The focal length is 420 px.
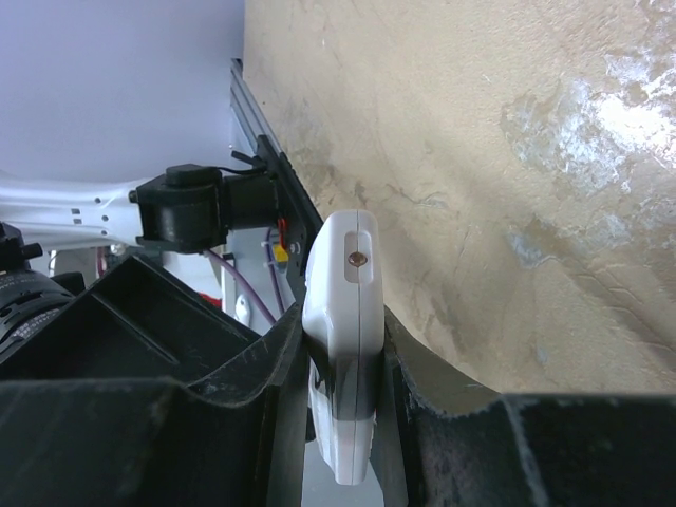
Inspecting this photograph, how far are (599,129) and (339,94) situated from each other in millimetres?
226

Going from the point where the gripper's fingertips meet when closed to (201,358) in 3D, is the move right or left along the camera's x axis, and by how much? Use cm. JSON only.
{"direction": "left", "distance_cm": 5.2}

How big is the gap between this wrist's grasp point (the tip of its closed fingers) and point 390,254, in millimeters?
150

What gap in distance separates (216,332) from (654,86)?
17.1 cm

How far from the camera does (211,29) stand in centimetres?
59.6

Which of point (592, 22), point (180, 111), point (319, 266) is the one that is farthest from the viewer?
point (180, 111)

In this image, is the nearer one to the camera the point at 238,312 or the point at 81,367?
the point at 81,367

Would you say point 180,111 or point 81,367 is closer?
point 81,367

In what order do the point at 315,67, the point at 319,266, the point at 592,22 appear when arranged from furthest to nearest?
the point at 315,67
the point at 592,22
the point at 319,266

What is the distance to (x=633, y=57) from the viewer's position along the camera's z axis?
0.13 meters

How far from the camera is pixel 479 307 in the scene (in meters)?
0.22

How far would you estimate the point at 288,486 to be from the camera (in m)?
0.09

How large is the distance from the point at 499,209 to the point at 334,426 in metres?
0.13

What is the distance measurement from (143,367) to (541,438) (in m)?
0.15

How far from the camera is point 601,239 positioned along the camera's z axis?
152mm

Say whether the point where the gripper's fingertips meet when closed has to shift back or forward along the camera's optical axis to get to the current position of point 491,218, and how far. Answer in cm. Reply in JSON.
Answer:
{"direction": "forward", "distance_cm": 5.2}

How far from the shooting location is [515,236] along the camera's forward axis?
0.620ft

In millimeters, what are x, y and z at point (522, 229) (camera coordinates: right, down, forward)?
(79, -13, 185)

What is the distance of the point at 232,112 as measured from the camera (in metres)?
0.68

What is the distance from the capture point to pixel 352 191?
0.34 metres

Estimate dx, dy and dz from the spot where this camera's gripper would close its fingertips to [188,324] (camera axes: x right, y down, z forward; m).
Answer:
(-0.060, 0.008, 0.013)

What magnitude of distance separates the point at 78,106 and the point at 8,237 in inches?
17.38

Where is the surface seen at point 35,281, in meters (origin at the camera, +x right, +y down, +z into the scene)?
(-0.181, 0.013, 0.239)

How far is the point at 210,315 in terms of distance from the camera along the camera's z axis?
0.16m

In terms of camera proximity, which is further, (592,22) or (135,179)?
(135,179)

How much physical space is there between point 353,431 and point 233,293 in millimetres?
762

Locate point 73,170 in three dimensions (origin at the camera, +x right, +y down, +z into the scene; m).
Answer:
(-0.439, -0.144, 0.662)
